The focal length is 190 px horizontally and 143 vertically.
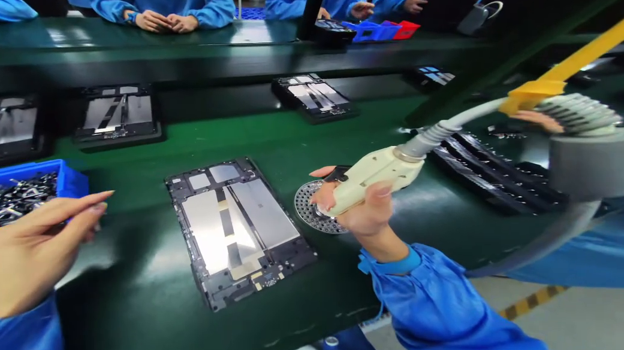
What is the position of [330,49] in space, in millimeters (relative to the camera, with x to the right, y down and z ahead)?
(77, -707, 796)

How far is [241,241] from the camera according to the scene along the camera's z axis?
0.25m

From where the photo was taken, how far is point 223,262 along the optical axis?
0.24 metres

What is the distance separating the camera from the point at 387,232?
244 millimetres

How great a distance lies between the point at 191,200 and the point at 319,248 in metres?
0.22

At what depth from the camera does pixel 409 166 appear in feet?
0.54

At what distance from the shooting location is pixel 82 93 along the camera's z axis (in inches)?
12.11

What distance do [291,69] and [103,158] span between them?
2.840 ft

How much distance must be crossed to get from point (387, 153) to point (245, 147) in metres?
0.28

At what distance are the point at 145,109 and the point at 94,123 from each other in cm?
10.7

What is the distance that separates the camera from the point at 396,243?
0.25 m

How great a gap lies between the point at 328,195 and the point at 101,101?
1.837 feet

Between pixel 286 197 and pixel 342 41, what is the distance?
92.3 cm

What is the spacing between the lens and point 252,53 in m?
0.72

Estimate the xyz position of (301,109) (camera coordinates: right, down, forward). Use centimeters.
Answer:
(-2.8, -22.8, 49.0)

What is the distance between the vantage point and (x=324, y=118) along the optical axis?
480 mm

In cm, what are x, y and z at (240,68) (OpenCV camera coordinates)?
(-31.6, -64.3, 76.1)

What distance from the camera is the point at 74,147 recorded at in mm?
247
